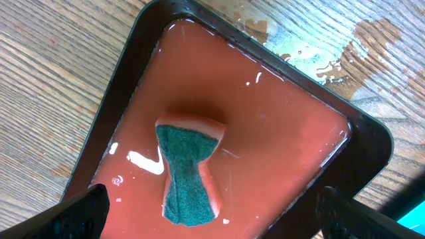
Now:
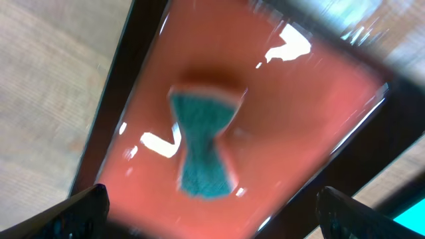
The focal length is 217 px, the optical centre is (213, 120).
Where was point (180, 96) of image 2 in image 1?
[165, 129]
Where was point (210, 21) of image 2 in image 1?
[195, 61]
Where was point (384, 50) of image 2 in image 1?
[346, 93]
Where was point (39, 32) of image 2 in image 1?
[33, 63]
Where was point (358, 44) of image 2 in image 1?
[326, 86]
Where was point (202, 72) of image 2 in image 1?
[187, 105]
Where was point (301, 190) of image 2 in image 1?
[280, 216]
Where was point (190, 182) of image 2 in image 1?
[173, 212]
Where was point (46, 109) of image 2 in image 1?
[33, 135]
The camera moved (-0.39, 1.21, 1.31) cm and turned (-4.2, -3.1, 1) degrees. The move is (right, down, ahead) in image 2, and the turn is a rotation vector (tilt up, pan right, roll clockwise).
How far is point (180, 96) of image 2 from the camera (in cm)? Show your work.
In image 1: (165, 129)
Lens distortion: small
With the camera's turn undone = (165, 129) rotated by (4.2, 3.1, -1) degrees = (177, 114)
Shift in y = 114 − 96 = 18 px
Pixels from centre = 114 − 120 = -6 px
Depth = (focal length × move down − pixels from centre × move ahead) / shift = (217 × 1.21 − (-6) × 1.31) / 18 = (262.57 − (-7.86)) / 18 = 270.43 / 18 = 15.0 cm
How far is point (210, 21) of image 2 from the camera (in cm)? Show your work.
In image 1: (195, 61)
Lens distortion: small
With the camera's turn undone = (195, 61) rotated by (4.2, 3.1, -1) degrees = (205, 44)
Shift in y = 44 − 21 = 23 px
Pixels from centre = 44 − 120 = -76 px
Depth = (focal length × move down − pixels from centre × move ahead) / shift = (217 × 1.21 − (-76) × 1.31) / 23 = (262.57 − (-99.56)) / 23 = 362.13 / 23 = 15.7 cm
